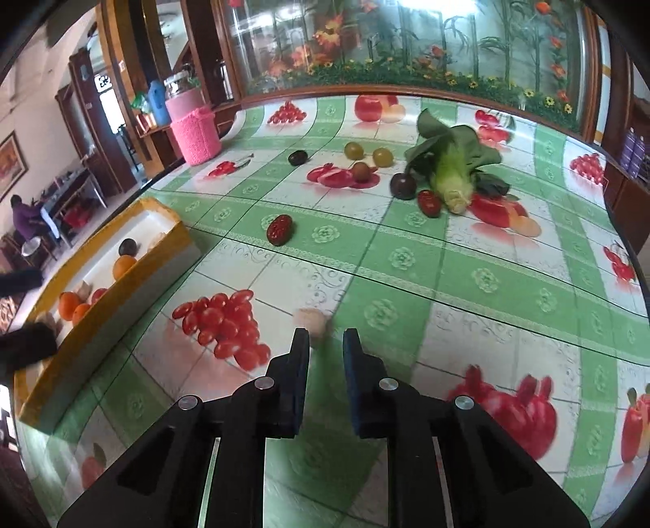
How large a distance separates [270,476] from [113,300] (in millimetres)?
169

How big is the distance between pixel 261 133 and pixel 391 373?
49.2 centimetres

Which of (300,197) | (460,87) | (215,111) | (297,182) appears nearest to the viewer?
(300,197)

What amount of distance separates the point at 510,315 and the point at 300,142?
37.9 cm

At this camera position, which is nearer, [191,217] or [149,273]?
[149,273]

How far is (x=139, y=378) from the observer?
139 mm

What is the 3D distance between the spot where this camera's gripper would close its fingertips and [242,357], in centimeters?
5.7

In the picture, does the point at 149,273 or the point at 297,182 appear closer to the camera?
the point at 149,273

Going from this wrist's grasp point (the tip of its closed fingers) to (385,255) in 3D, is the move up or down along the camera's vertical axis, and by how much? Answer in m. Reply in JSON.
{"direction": "up", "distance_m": 0.049}

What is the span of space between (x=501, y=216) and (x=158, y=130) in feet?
6.363

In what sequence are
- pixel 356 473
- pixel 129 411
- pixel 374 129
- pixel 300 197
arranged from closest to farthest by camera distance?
1. pixel 356 473
2. pixel 129 411
3. pixel 300 197
4. pixel 374 129

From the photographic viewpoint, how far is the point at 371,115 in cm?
35.7

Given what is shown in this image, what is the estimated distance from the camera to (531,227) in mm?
186

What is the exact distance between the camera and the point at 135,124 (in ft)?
4.506

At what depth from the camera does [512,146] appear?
10.34 inches

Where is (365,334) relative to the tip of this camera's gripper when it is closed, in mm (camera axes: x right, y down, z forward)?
(25, 2, 17)

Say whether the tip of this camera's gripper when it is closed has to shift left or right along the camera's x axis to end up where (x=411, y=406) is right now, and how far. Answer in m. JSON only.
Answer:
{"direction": "right", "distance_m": 0.024}

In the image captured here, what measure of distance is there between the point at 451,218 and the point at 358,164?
113mm

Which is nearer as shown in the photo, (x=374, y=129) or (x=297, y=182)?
(x=297, y=182)

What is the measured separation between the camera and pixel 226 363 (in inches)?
5.65

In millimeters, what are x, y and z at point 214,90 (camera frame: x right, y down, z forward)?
(-664, -1103, 1125)

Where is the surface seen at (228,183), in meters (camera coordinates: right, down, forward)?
(-0.128, -0.119, 0.308)

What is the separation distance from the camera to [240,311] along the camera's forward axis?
169 millimetres

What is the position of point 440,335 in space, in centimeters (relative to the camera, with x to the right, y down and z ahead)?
(7.2, 3.9, 13.8)

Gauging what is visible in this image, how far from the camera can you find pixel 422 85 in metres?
0.779

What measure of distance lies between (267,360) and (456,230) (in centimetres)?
18.4

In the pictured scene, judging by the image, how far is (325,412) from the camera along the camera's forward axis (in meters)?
0.119
